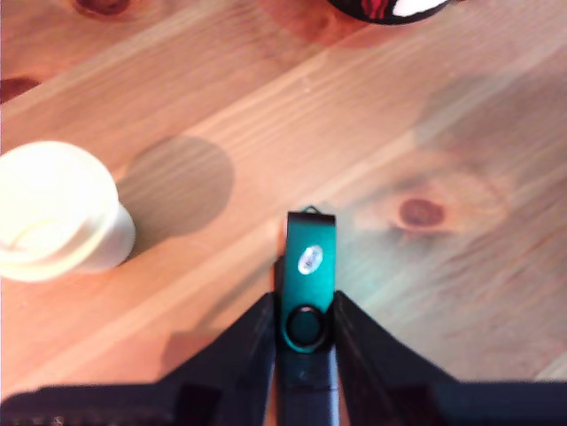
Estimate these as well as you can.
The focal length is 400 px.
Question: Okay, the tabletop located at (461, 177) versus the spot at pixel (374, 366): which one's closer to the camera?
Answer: The spot at pixel (374, 366).

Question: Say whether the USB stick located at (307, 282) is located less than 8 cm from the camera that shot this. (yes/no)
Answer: No.

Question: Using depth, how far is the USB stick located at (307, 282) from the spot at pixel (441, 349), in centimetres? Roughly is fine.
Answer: 5 cm.

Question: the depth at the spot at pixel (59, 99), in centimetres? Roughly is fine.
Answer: 16 cm.

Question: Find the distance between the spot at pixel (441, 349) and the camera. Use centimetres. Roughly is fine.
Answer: 14 cm.

